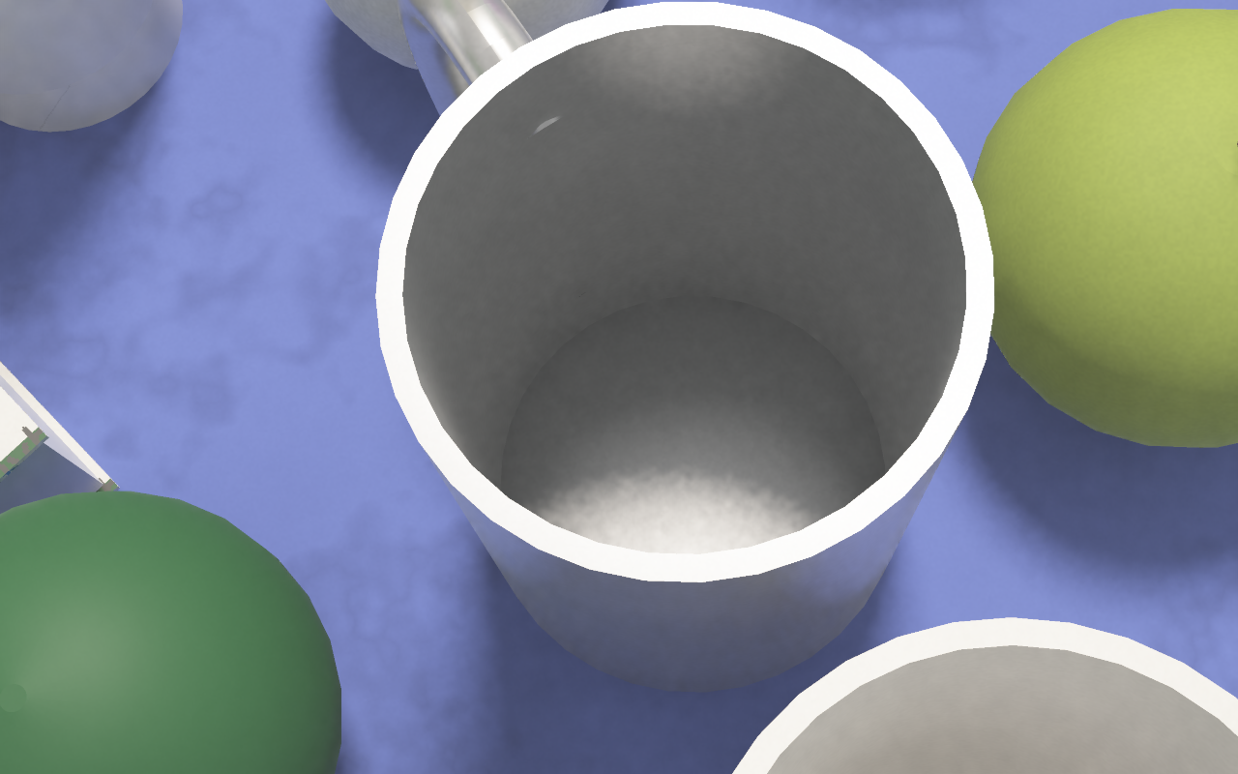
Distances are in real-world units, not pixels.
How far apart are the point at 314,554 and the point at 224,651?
61mm

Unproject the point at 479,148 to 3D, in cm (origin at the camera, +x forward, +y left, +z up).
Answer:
(20.5, 1.7, 2.9)

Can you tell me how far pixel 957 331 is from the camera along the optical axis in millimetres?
195

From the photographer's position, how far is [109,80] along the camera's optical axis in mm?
299

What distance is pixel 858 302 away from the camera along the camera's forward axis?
254mm

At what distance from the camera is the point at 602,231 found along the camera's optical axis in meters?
0.254

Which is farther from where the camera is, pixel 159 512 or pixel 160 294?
pixel 160 294

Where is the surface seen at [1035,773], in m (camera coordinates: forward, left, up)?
(0.233, -0.057, -0.053)

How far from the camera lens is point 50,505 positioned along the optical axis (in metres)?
0.234

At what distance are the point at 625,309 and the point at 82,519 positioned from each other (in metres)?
0.099

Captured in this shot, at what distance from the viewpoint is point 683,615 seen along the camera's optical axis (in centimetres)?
20.2

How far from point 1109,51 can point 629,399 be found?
0.306 feet

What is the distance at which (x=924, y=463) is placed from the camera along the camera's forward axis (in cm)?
18.3

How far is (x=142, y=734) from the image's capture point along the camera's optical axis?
0.213 meters

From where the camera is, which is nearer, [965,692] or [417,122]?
[965,692]

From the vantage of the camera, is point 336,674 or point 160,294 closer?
point 336,674

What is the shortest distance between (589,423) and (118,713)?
97 millimetres
